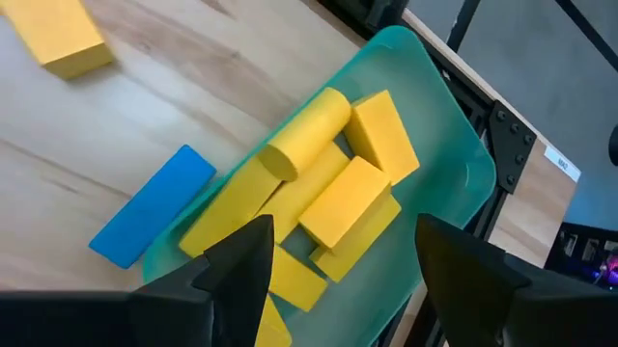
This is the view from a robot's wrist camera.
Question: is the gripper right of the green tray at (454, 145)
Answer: nope

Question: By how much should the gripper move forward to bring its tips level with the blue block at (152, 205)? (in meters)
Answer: about 0.063 m

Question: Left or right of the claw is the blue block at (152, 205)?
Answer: left

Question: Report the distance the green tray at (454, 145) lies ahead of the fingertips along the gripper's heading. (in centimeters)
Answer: about 11.6 cm

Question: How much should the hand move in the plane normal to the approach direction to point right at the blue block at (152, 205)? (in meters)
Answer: left 0.102 m / down 0.023 m

